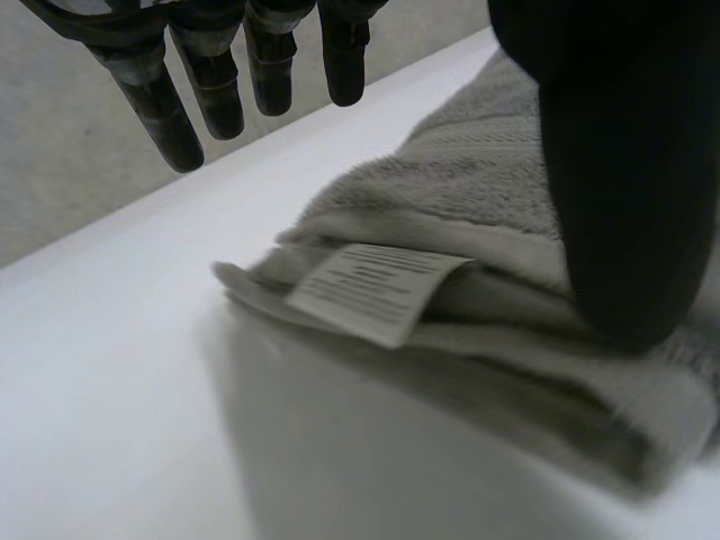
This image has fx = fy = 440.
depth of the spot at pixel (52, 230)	22.3 inches.
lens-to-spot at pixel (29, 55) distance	19.9 inches.
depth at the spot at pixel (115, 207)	23.2 inches.
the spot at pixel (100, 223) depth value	22.5 inches.
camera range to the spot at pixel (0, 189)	20.9 inches.
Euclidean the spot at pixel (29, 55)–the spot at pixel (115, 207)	7.5 inches.
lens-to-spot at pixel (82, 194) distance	22.4 inches.
